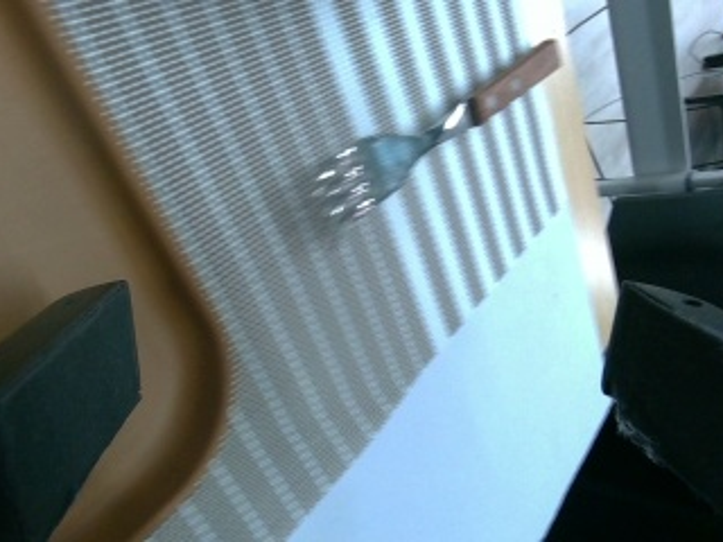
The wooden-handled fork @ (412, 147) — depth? 18.8 centimeters
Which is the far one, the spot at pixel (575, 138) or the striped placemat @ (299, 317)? The spot at pixel (575, 138)
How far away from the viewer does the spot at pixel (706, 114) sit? 311.3 centimeters
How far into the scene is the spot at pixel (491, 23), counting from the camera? 22.8 centimeters
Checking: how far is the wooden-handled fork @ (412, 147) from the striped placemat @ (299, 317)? 7.9 centimeters
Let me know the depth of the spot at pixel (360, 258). 17.7 centimeters
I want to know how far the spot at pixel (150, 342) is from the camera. 12.0 centimeters
